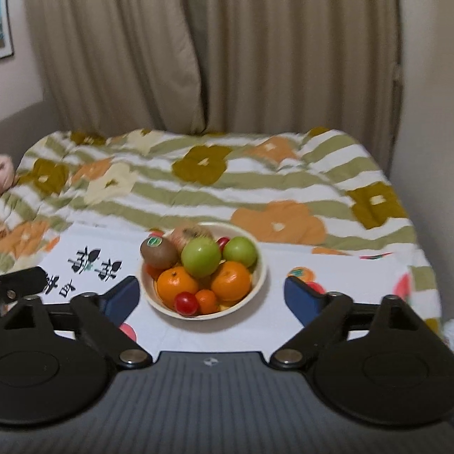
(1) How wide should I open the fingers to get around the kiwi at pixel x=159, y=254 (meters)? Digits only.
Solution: 0.061
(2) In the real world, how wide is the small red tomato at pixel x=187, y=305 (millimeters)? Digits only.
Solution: 33
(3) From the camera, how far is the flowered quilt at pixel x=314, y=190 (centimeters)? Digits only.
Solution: 82.9
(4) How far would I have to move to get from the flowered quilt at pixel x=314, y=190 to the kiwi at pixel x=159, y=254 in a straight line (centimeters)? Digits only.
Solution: 63.8
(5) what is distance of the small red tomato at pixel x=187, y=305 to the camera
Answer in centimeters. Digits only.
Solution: 32.7
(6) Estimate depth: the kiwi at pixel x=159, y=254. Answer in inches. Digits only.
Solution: 14.8
